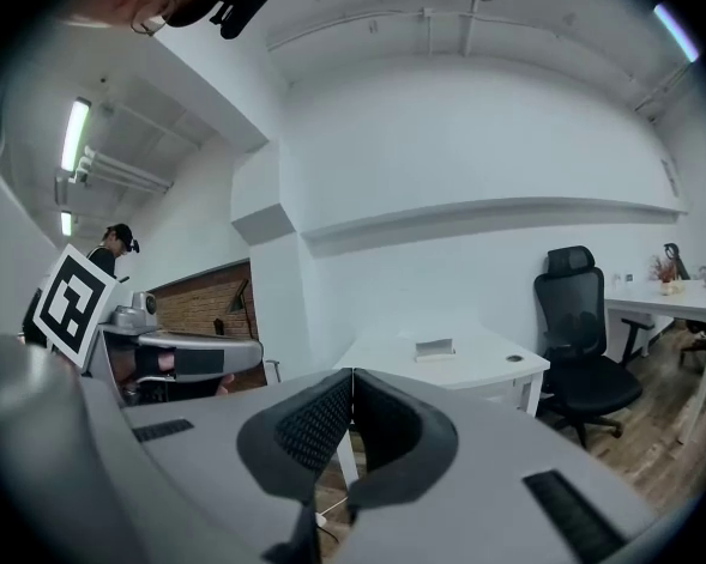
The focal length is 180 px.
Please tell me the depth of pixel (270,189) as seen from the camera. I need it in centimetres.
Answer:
93.9cm
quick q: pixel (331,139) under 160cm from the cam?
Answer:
Yes
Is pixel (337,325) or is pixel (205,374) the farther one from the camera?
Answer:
Pixel (337,325)
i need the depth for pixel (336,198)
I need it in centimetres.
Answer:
102.7cm
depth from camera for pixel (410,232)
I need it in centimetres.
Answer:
107.1cm
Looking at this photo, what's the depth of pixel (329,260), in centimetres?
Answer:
120.5cm
